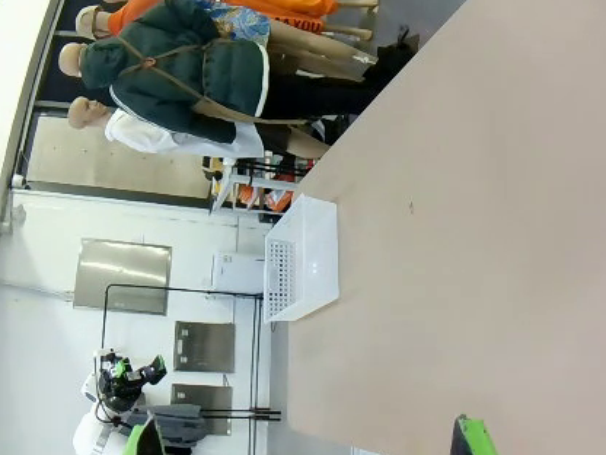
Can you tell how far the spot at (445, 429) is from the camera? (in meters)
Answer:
~0.602 m
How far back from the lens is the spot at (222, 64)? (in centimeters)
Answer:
~208.3 cm
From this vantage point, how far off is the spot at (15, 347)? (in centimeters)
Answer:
~358.2 cm
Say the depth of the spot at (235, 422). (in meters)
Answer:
~4.074 m
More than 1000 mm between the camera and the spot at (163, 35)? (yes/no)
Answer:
Yes
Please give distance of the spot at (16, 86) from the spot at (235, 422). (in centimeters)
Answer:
~327.1 cm
